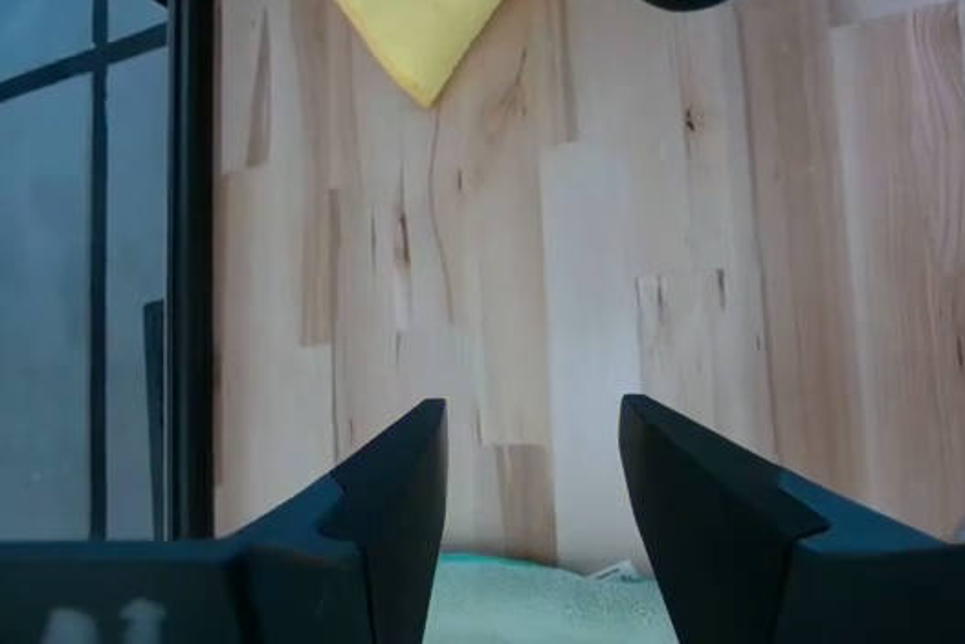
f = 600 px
In the gripper frame, the vertical correction needed to align with the towel at 503,600 is 163 mm down.
To line up with the yellow cloth at 419,21, the gripper must shift left.
Along the gripper's pointing direction, the towel at 503,600 lies ahead of the fingertips by 119 mm.
